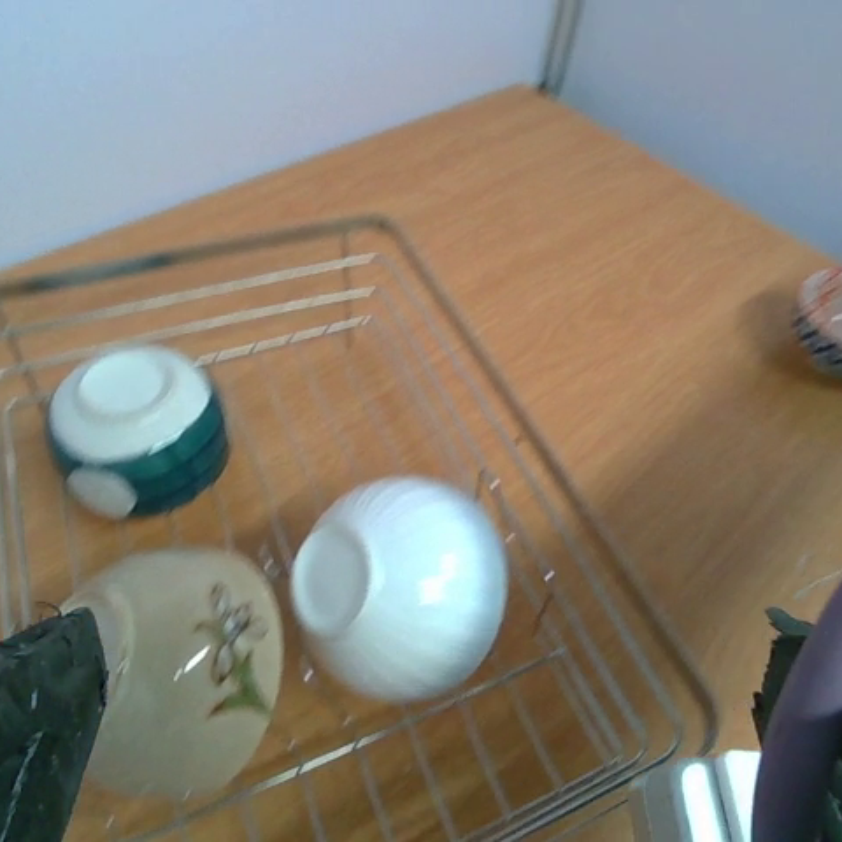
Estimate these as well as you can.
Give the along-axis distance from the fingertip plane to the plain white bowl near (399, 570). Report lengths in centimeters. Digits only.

18

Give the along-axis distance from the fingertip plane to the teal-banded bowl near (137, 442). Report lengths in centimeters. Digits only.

28

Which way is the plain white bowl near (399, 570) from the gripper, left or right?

left

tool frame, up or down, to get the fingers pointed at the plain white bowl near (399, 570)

down

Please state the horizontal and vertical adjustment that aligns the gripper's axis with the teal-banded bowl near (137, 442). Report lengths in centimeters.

17 left, then 12 down

